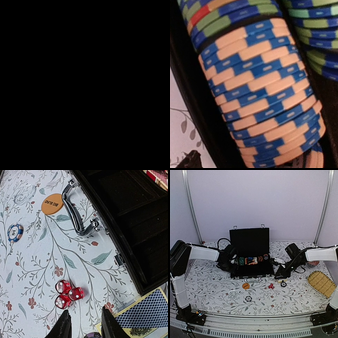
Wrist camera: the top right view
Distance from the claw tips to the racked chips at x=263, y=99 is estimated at 5.8 centimetres.
